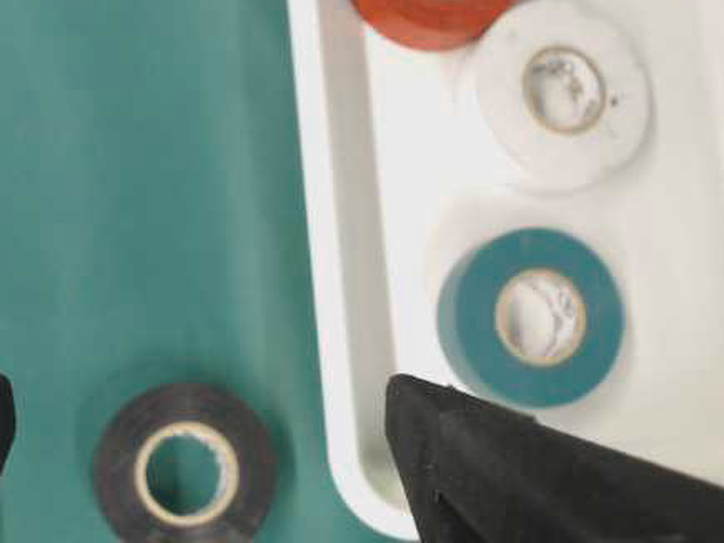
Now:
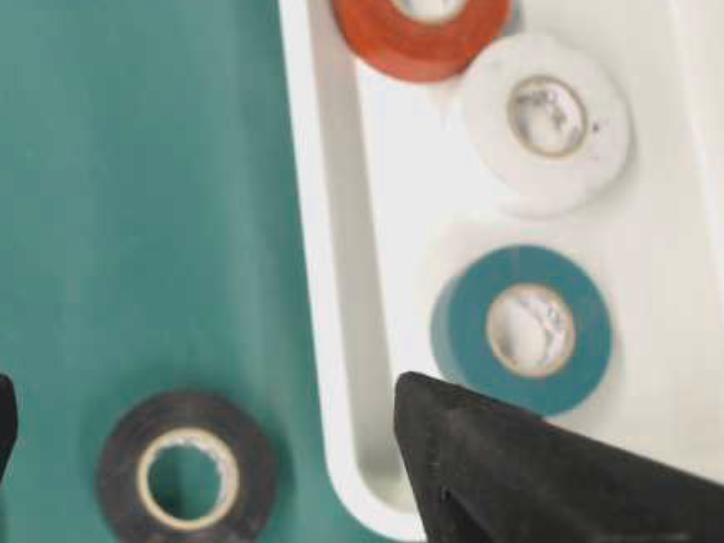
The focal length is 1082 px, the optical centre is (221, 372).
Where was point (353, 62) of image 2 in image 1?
[362, 30]
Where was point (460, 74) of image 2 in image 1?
[474, 43]
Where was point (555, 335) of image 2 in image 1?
[565, 321]
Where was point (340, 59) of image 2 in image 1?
[348, 26]
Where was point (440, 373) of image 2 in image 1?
[445, 363]
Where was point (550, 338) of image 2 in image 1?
[559, 324]
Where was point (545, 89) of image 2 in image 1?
[562, 59]
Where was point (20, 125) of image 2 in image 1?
[11, 100]
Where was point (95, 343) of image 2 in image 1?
[91, 332]
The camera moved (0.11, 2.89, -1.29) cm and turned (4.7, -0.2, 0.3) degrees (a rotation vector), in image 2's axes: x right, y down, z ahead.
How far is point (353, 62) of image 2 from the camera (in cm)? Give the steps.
Same point in image 1: (362, 30)
Lens distortion: small
Corrected for the turn = (362, 30) rotated by (-4.7, 0.2, -0.3) degrees = (361, 125)
Shift in y = 125 - 62 = 63 px
Pixels from centre = 125 - 372 = -247 px
Depth = (focal length · move down - pixels from centre · move ahead) / shift = (1082 · 2.89 - (-247) · (-1.29)) / 63 = (3126.98 - 318.63) / 63 = 2808.35 / 63 = 44.6 cm
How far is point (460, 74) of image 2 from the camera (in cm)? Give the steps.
Same point in image 1: (474, 43)
Lens distortion: small
Corrected for the turn = (474, 43) rotated by (-4.7, 0.2, -0.3) degrees = (471, 136)
Shift in y = 136 - 74 = 62 px
Pixels from centre = 136 - 372 = -236 px
Depth = (focal length · move down - pixels from centre · move ahead) / shift = (1082 · 2.89 - (-236) · (-1.29)) / 62 = (3126.98 - 304.44) / 62 = 2822.54 / 62 = 45.5 cm
